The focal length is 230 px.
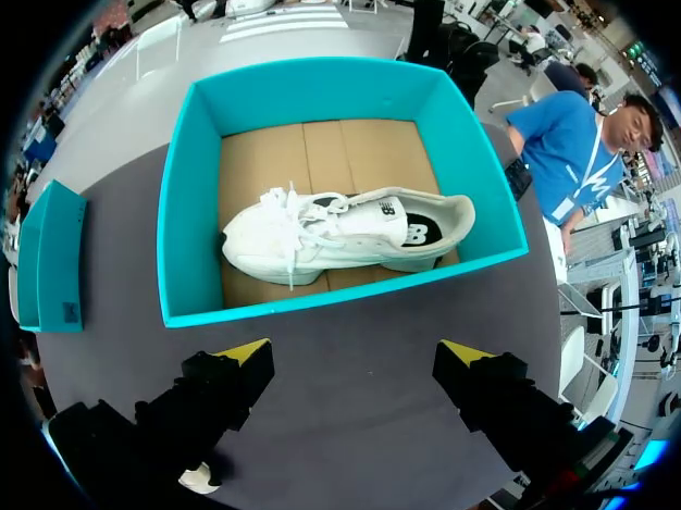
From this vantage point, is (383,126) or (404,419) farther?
(383,126)

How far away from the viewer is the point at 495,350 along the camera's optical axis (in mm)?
310

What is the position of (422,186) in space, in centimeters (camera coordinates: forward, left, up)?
(34.4, -13.2, 11.3)

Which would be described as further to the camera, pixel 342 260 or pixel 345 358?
pixel 345 358

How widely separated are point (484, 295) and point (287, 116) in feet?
1.449

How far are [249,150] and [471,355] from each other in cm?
37.9

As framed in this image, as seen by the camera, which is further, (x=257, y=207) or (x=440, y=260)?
(x=440, y=260)

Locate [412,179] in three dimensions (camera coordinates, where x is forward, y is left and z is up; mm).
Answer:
(344, -116, 122)

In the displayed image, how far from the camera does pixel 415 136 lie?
1.192 feet

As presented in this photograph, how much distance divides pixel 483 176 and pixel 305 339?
1.047ft

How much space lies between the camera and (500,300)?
329mm

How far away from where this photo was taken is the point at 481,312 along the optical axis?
0.320 metres

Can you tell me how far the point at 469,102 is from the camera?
0.898 meters

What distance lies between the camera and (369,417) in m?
0.271

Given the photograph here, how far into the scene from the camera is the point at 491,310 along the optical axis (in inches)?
12.72

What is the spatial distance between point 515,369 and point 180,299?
0.238 m

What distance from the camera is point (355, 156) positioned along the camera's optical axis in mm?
340

